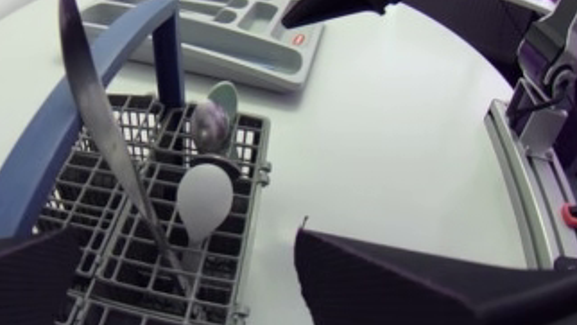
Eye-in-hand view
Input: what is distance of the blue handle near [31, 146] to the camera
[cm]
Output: Looks like 11.0 cm.
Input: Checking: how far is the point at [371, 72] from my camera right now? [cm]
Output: The point at [371, 72] sits about 61.3 cm away.
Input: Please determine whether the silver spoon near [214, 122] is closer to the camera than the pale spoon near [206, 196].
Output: no
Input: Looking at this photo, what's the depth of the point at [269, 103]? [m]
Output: Somewhere near 0.515 m.
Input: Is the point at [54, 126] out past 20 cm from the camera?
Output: no
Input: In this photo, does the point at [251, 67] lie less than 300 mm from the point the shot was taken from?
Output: no
